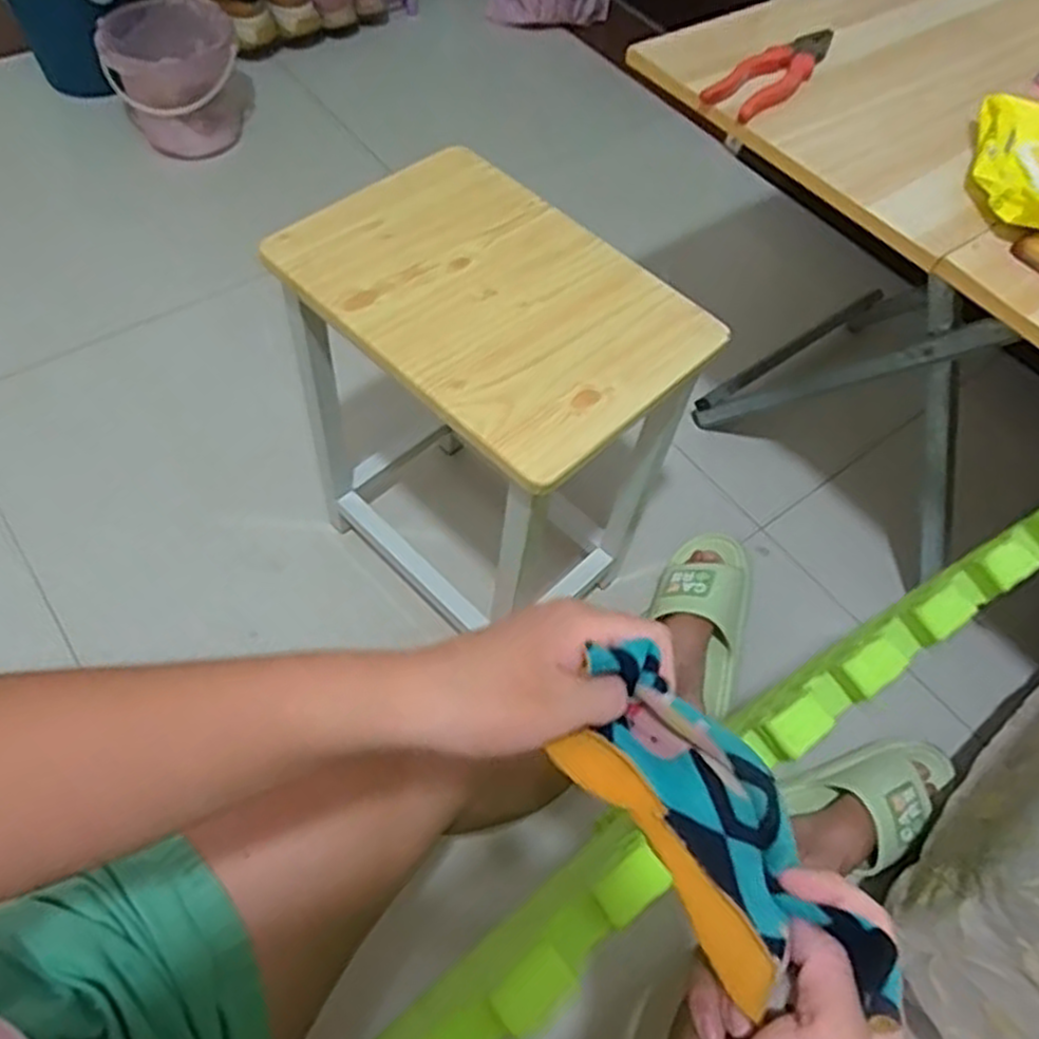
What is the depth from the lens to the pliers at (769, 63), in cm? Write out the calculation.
Edges: (703, 104), (832, 30)
True span parallel to the image plane ≈ 13.6 cm
Span in the image = √((832 - 703)² + (104 - 30)²) = 149 px
Focal length ≈ 790 px
Depth = focal length × true span / span in the image = 790 × 13.6 / 149 = 72.1 cm
